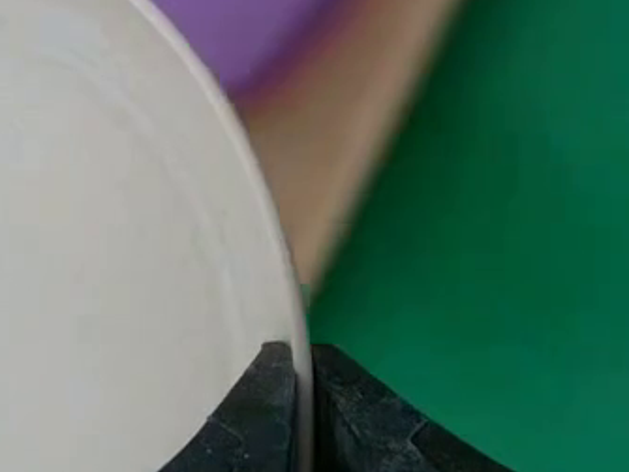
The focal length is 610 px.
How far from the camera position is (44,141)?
0.435ft

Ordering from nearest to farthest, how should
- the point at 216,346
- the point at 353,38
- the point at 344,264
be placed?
1. the point at 216,346
2. the point at 353,38
3. the point at 344,264

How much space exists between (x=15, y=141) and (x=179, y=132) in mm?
43

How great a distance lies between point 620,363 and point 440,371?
71 millimetres

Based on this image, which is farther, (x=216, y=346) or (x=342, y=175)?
(x=342, y=175)

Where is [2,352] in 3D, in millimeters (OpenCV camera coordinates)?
(-75, 28, 139)

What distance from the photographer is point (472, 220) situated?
0.879 feet

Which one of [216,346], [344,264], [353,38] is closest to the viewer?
[216,346]

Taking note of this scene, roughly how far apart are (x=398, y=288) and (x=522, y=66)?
0.349ft

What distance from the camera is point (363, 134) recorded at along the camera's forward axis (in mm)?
246

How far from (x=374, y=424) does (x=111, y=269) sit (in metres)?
0.079

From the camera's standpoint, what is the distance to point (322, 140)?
25.7 cm

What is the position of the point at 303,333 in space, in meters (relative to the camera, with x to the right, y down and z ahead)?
(-0.002, 0.016, 0.102)

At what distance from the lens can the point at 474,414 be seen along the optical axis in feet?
0.895

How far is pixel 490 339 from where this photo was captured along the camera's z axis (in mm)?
267

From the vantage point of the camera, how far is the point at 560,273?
0.828 ft

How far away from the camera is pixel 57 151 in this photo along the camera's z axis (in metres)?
0.132

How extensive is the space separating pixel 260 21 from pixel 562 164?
13.4cm

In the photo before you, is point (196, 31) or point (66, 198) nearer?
point (66, 198)

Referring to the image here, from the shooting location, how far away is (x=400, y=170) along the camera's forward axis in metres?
0.282

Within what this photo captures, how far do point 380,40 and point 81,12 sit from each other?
14.4 cm

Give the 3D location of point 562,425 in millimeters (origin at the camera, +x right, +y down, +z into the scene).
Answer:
(101, 78, 255)

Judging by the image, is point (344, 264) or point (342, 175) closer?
point (342, 175)
